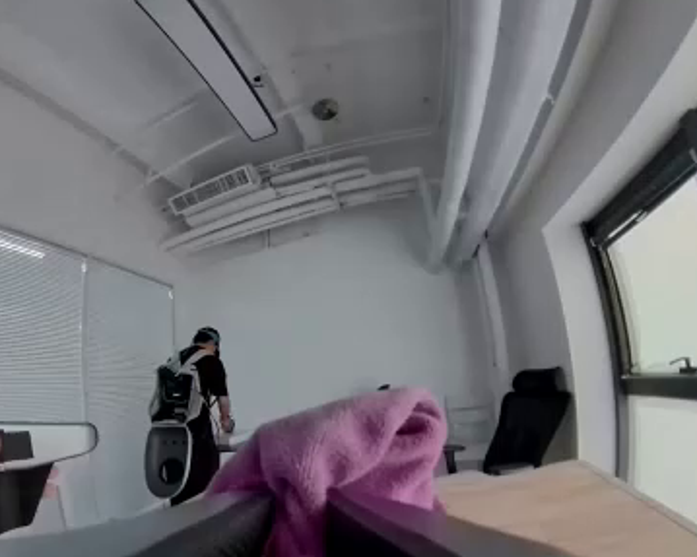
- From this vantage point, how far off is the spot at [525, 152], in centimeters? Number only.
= 140.0
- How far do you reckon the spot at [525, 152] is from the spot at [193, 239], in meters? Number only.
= 2.856
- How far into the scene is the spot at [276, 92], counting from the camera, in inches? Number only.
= 85.2
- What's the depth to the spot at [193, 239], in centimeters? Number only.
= 282.6
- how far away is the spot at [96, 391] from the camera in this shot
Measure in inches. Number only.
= 66.8
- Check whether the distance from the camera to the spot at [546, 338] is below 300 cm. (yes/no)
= yes
